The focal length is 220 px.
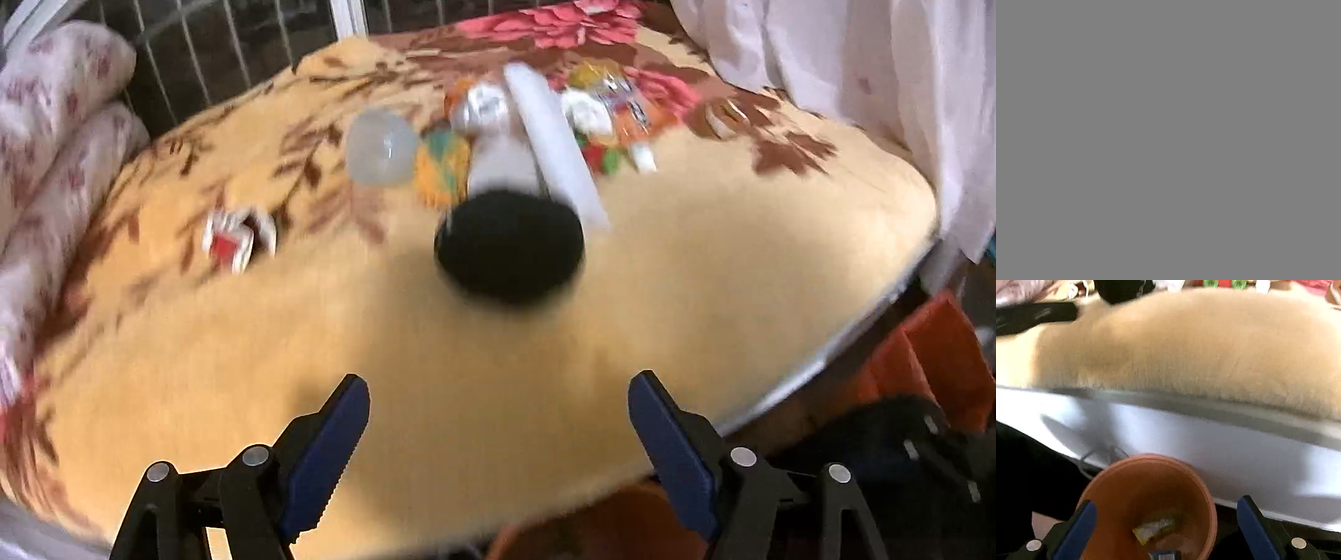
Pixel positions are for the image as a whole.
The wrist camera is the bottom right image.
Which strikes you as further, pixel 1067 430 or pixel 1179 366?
pixel 1067 430

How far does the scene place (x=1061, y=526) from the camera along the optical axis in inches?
3.15

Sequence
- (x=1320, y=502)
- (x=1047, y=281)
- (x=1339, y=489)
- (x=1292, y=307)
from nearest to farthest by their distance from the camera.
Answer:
(x=1292, y=307) < (x=1339, y=489) < (x=1320, y=502) < (x=1047, y=281)

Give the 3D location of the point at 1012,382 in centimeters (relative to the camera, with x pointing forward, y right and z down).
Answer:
(24.7, -22.3, -6.1)

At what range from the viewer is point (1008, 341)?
265 mm

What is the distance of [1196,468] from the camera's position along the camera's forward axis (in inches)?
14.01

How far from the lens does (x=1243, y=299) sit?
16.7cm

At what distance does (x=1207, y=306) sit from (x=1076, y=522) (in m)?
0.181

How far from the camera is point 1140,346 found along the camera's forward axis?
0.523 feet

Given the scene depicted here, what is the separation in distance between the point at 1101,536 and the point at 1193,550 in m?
0.223

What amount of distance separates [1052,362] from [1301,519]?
0.539 meters

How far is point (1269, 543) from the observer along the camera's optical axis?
0.231ft

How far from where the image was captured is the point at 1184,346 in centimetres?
14.8

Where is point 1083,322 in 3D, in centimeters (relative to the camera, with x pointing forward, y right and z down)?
(19.5, -8.7, -10.4)

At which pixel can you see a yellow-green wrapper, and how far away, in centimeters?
[1157,523], 48.9 centimeters

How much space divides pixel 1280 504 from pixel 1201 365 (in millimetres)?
344

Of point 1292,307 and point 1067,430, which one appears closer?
point 1292,307

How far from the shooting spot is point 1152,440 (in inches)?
13.21
